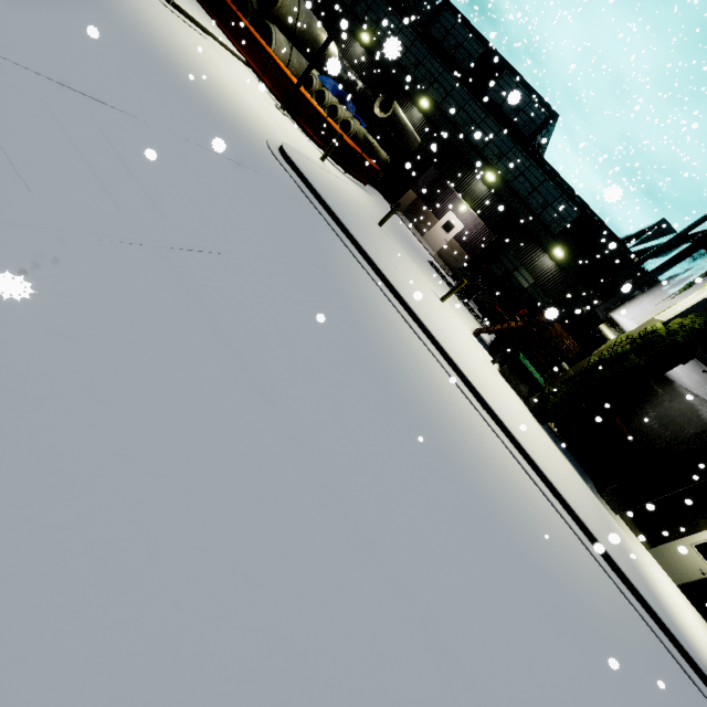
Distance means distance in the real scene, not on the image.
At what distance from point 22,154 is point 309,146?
45.2ft

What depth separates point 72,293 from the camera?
118 inches

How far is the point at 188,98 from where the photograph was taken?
8195 millimetres

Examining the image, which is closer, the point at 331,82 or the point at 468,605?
the point at 468,605

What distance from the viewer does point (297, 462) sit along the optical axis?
12.0ft

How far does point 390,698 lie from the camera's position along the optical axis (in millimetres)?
2801

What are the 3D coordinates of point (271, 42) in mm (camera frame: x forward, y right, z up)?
(18922, -4405, 16645)

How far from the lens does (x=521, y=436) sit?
992cm

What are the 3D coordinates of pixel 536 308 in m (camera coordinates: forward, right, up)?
(21.11, 10.92, 2.67)

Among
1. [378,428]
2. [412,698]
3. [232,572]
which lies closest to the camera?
[232,572]

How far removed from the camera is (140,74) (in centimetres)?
706

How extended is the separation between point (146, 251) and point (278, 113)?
14.2 m

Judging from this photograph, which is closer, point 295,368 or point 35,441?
point 35,441

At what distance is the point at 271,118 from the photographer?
44.4 feet

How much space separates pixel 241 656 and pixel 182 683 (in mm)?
375

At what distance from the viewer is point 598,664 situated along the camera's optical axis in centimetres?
558

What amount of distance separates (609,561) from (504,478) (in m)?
4.30

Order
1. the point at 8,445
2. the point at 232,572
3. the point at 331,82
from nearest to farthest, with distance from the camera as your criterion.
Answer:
the point at 8,445, the point at 232,572, the point at 331,82

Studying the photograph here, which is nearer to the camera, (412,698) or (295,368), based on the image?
(412,698)

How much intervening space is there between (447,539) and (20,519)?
14.6 ft

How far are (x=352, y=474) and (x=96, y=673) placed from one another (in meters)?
2.69

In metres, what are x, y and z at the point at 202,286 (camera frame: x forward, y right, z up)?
(4.31, -1.84, 0.81)

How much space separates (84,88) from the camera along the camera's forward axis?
5184 millimetres
